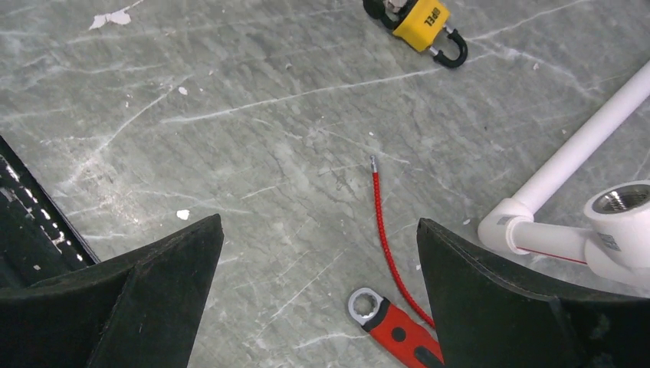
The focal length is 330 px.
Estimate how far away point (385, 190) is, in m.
0.32
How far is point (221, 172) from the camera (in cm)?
28.9
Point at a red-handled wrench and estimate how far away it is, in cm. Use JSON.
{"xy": [402, 336], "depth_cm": 29.5}
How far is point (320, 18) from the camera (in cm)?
31.5
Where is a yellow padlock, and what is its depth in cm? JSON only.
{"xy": [416, 18], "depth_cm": 30.3}
